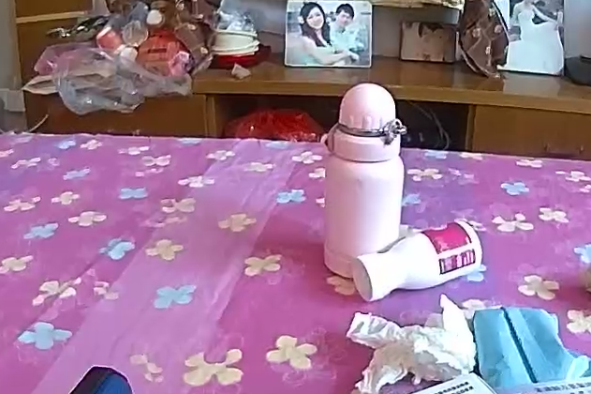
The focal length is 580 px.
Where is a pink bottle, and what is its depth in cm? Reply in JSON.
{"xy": [364, 171], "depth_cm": 47.7}
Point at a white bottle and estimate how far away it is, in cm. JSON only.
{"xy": [432, 255], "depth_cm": 48.7}
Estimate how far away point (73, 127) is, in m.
1.476
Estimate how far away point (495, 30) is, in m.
1.578
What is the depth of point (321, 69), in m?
1.598
